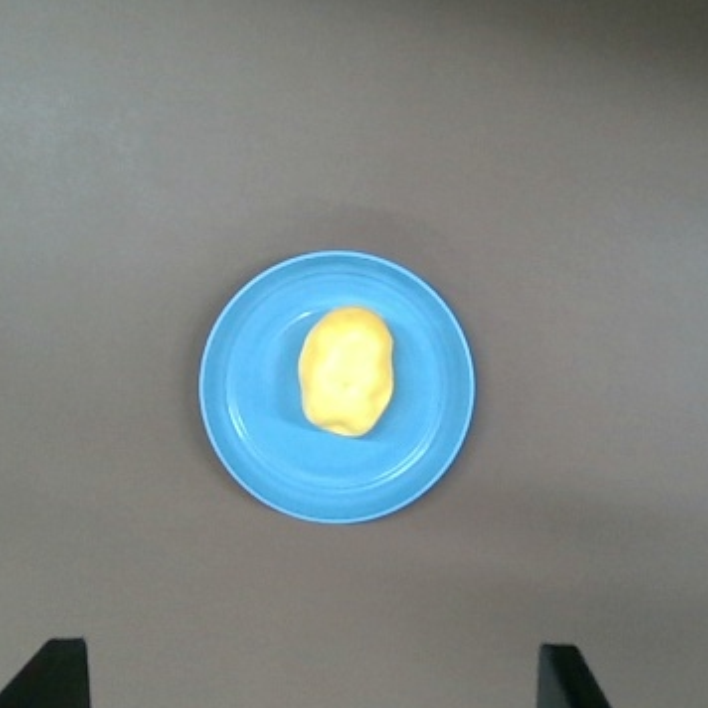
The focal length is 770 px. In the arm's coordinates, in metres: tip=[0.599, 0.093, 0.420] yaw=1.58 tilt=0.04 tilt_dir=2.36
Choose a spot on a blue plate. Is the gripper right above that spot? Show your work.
Blue plate: at (319, 476)
Going straight down, the gripper lands at: (334, 420)
Offset right in the picture ≈ -0.012 m
Offset up in the picture ≈ -0.047 m
Picture right, in the arm's axes = (cos(yaw), sin(yaw)) = (cos(1.58), sin(1.58)) = (-0.009, 1.000)
Picture up, in the arm's axes = (-sin(yaw), cos(yaw)) = (-1.000, -0.009)
Move = offset right × picture right + offset up × picture up = -0.012 × (-0.009, 1.000) + (-0.047) × (-1.000, -0.009) = (0.047, -0.012) m
Goal = tip + move = (0.599, 0.093) + (0.047, -0.012) = (0.646, 0.081) m
Distance to move = √(0.047² + (-0.012)²) = 0.049 m
Lined up (within 0.02 m)? 0.049 ≥ 0.02, so no
